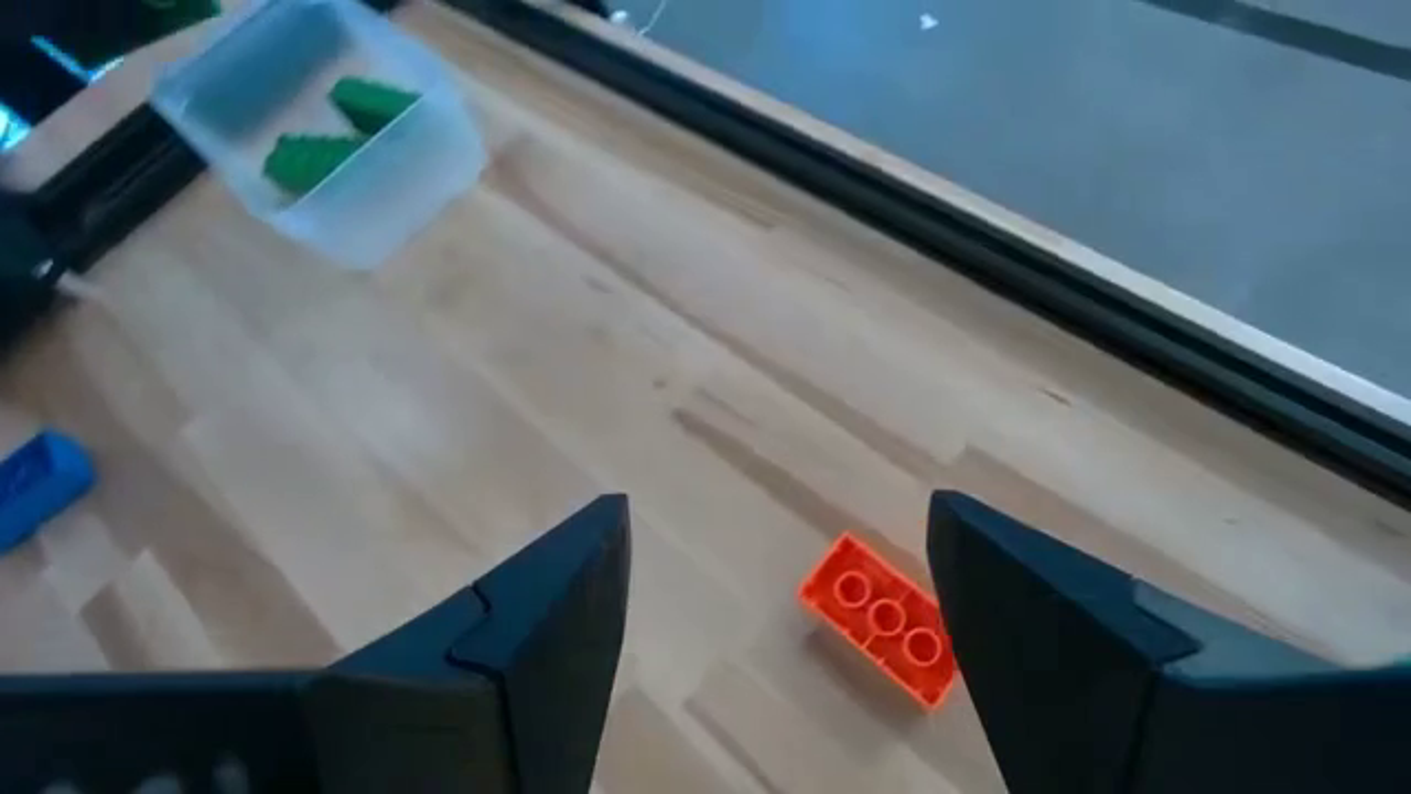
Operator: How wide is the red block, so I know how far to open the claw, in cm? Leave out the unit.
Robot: 3.3
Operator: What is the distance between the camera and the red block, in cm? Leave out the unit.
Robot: 27.5
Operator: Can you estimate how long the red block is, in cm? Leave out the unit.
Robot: 6.2
